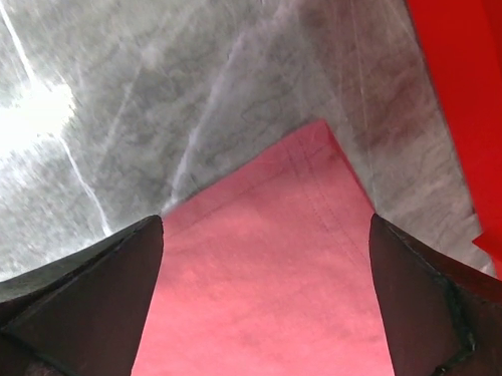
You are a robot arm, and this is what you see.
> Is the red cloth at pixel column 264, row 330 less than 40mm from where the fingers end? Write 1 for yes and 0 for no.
0
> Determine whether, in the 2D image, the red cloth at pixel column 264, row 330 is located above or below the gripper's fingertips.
below
